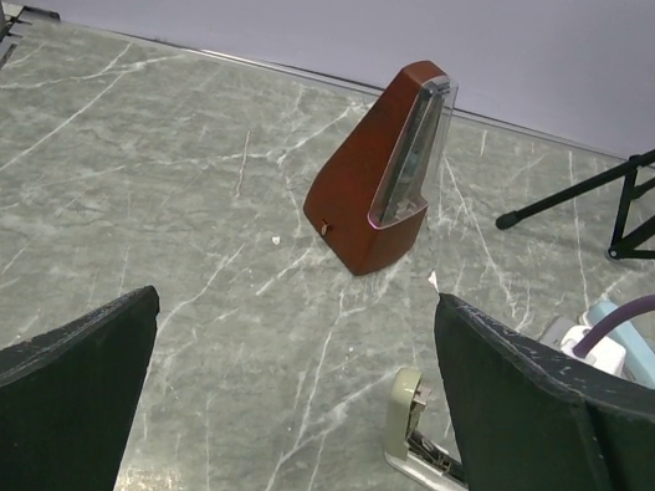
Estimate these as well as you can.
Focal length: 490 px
| depth at the spot at pixel x=641, y=344 (m) | 0.508 |
| depth at the spot at pixel x=146, y=208 (m) | 0.480 |
| depth at the spot at pixel x=497, y=455 (m) | 0.097 |
| depth at the spot at pixel x=646, y=369 (m) | 0.488 |
| depth at the spot at pixel x=485, y=453 (m) | 0.104 |
| depth at the spot at pixel x=256, y=249 (m) | 0.491 |
| depth at the spot at pixel x=274, y=52 (m) | 0.669 |
